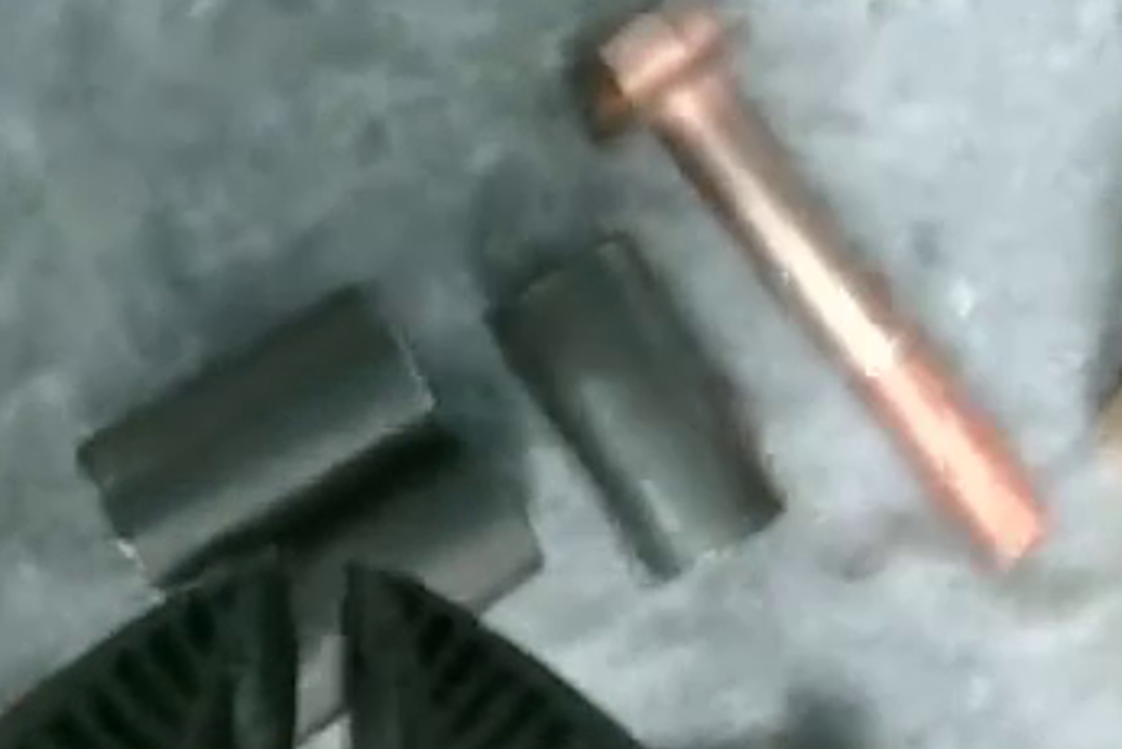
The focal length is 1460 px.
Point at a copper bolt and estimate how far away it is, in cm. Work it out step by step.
Position in the image: (812, 280)
Edge pixels: (628, 21), (983, 557)
Apparent span = sqrt((983 - 628)^2 + (557 - 21)^2) = 643 px
Actual span: about 7.6 cm
Distance = focal length * actual span / apparent span = 1460 * 7.6 / 643 = 17.3 cm
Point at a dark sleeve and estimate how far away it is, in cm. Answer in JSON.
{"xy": [261, 429], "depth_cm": 14.6}
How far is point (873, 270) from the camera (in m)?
0.171
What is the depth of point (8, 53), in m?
0.157
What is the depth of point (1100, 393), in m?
0.174
